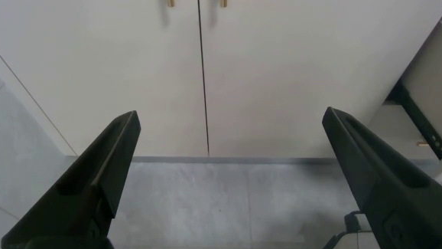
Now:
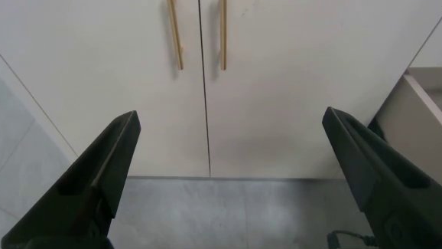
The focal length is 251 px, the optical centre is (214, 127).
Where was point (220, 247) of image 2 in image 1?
[220, 234]
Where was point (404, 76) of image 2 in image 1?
[440, 23]
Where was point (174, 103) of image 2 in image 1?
[165, 60]
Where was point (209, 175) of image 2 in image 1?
[207, 155]
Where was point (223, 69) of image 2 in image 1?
[222, 9]
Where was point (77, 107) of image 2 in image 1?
[53, 68]
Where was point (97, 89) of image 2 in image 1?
[73, 42]
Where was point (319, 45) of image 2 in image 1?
out of view
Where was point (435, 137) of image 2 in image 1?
out of view
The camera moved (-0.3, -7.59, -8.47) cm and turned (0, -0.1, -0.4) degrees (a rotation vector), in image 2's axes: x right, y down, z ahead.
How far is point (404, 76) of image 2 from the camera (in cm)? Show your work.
In image 1: (440, 23)
Lens distortion: small
With the camera's turn undone = (440, 23) rotated by (0, 0.1, 0.4) degrees = (442, 24)
Shift in y = 24 - 76 = -52 px
Pixels from centre = 24 - 127 = -103 px
Depth = (focal length * move down - pixels from centre * move ahead) / shift = (251 * (-7.59) - (-103) * (-8.47)) / (-52) = (-1905.09 - 872.41) / (-52) = -2777.5 / (-52) = 53.4 cm
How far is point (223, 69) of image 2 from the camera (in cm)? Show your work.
In image 1: (222, 9)
Lens distortion: small
With the camera's turn undone = (222, 9) rotated by (0, 0.1, 0.4) degrees = (223, 9)
Shift in y = 9 - 69 = -60 px
Pixels from centre = 9 - 127 = -118 px
Depth = (focal length * move down - pixels from centre * move ahead) / shift = (251 * (-7.59) - (-118) * (-8.47)) / (-60) = (-1905.09 - 999.46) / (-60) = -2904.55 / (-60) = 48.4 cm
